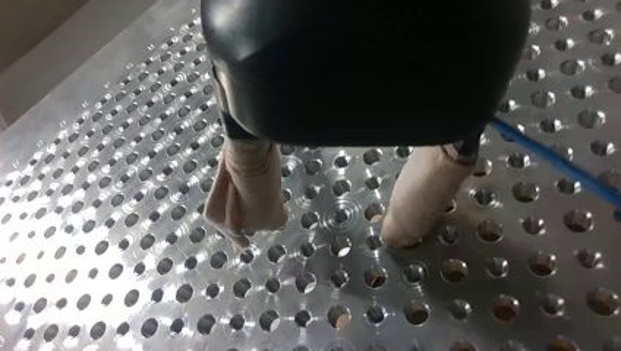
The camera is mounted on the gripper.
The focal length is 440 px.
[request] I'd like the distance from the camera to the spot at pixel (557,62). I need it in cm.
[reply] The spot at pixel (557,62) is at a depth of 19 centimetres.
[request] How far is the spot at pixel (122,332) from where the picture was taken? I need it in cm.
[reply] The distance from the camera to the spot at pixel (122,332) comes out to 20 centimetres.
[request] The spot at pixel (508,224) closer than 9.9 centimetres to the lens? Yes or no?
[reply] No.
